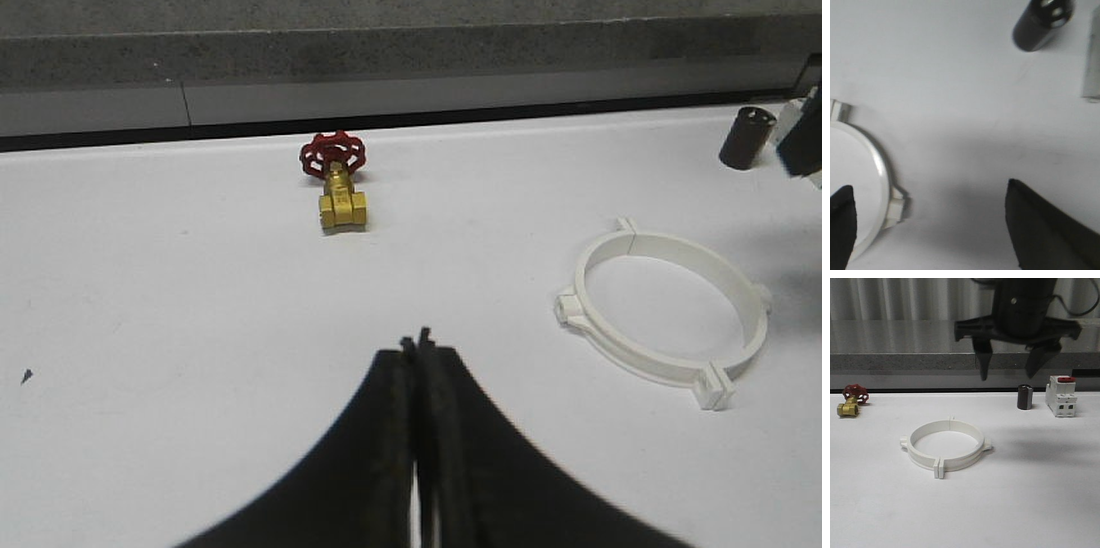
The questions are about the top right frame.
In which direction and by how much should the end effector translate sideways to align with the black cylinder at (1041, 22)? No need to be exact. Right 7 cm.
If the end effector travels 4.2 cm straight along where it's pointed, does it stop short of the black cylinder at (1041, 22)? Yes.
